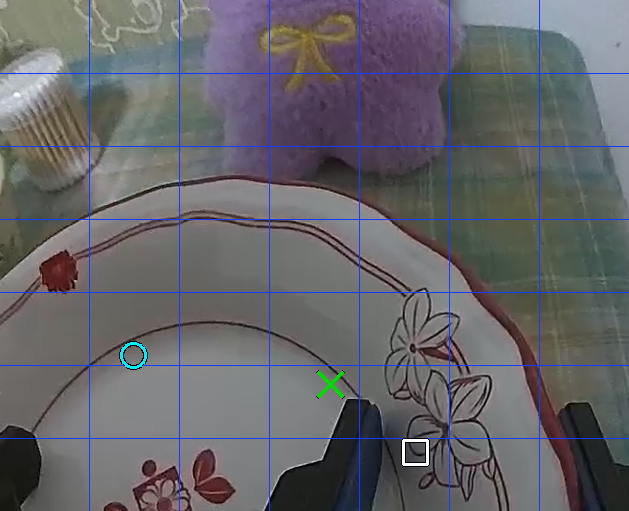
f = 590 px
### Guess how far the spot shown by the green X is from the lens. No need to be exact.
Its depth is about 14 cm.

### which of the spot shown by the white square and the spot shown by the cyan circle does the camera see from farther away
The spot shown by the cyan circle is farther.

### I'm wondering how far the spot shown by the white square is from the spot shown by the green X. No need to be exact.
Close to 3 cm.

